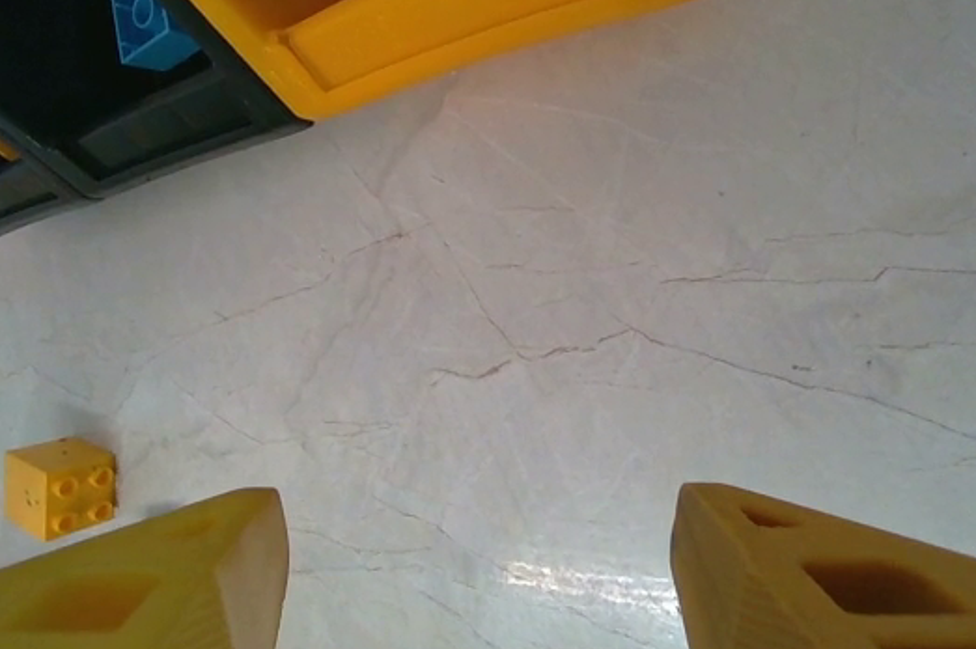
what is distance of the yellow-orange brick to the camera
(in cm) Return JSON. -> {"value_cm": 31.6}
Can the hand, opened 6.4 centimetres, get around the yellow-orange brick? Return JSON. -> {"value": true}
